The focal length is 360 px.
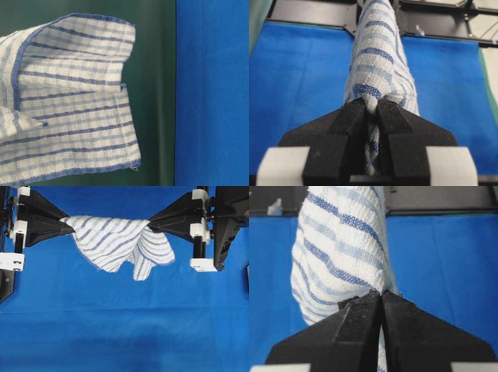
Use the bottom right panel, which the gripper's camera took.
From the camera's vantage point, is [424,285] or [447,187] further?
[447,187]

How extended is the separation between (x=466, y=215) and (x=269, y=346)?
47.1 centimetres

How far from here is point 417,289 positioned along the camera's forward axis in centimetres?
64.7

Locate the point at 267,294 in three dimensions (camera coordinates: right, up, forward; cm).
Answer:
(-18.2, -2.7, 62.1)

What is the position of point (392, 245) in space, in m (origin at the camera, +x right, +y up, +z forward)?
(0.037, 0.066, 0.699)

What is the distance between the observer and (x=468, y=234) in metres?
0.727

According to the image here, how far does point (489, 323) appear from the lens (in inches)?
24.38

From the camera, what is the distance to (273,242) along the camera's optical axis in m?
0.684

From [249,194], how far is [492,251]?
51.2 cm

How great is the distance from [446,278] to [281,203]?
1.202ft

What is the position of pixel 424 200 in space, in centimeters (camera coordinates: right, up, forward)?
(11.0, 17.1, 77.8)

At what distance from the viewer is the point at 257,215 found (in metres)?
0.718

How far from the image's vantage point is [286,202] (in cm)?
74.7

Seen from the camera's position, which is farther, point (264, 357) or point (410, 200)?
point (410, 200)

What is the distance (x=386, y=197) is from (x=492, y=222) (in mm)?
230

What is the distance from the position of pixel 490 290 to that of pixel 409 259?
161 millimetres

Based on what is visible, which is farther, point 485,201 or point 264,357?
point 485,201

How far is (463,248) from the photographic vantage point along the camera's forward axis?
2.319ft

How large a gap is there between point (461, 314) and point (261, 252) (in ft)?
1.251

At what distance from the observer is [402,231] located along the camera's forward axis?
71.8 centimetres

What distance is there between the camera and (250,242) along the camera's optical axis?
0.682 metres
